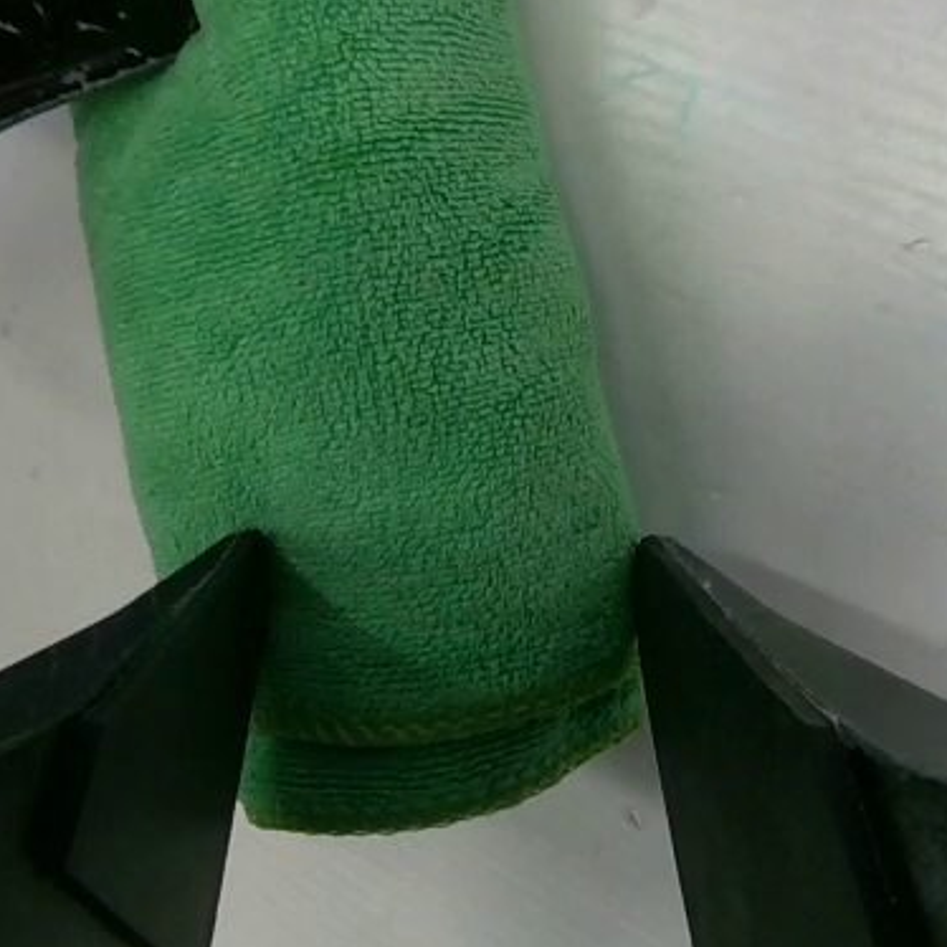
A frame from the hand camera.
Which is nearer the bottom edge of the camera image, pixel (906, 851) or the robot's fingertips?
pixel (906, 851)

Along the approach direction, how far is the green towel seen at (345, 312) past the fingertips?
1.7 centimeters

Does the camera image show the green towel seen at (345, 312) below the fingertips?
no

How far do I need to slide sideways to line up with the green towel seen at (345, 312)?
1.4 centimeters to the left

